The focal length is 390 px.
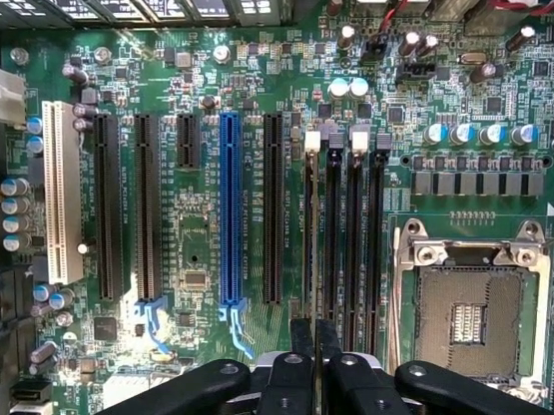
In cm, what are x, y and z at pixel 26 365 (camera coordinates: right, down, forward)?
(-12.5, 7.9, 19.3)

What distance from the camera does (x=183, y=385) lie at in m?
0.10

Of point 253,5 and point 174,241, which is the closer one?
point 253,5

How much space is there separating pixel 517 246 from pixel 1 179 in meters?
0.25

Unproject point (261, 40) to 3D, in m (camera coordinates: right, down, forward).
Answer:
(-0.008, -0.079, 0.188)

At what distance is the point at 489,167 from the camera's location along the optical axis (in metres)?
0.18

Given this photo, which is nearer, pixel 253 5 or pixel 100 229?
pixel 253 5

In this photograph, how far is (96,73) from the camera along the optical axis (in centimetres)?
19.2

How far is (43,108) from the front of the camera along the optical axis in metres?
0.18

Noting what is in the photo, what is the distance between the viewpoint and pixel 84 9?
191 mm

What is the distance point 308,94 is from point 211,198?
2.69 inches

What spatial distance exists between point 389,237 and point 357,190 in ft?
0.09

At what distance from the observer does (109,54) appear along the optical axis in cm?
19.1

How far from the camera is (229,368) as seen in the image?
0.10m

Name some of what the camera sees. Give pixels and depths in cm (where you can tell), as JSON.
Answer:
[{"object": "ram", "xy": [310, 265]}, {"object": "silver CPU socket", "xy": [471, 320], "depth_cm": 18.8}, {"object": "white end clip", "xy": [311, 141], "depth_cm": 17.5}]

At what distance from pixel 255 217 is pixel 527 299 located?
0.455 ft

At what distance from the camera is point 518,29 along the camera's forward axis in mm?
181
